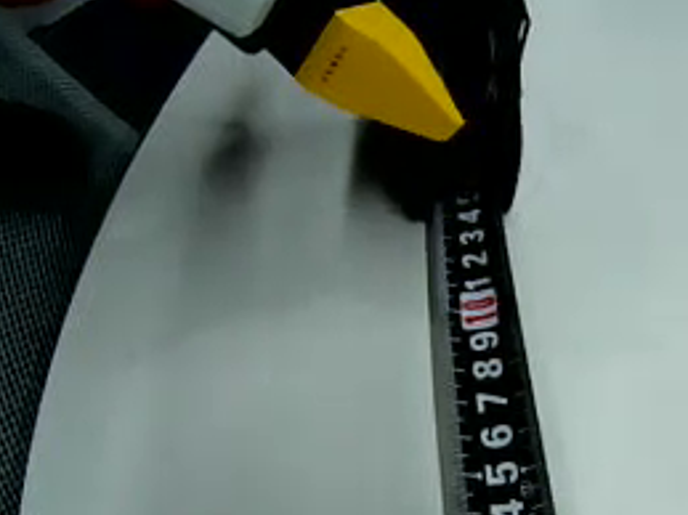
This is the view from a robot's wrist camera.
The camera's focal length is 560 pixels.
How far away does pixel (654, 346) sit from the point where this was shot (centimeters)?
About 14.3 cm.

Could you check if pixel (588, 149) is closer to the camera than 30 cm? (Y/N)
Y.

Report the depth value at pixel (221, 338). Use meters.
About 0.193 m.

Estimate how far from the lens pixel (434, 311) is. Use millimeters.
About 167 mm.

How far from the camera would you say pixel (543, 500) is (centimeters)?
About 10.7 cm.

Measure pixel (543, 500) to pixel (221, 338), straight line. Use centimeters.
About 12.4 cm.

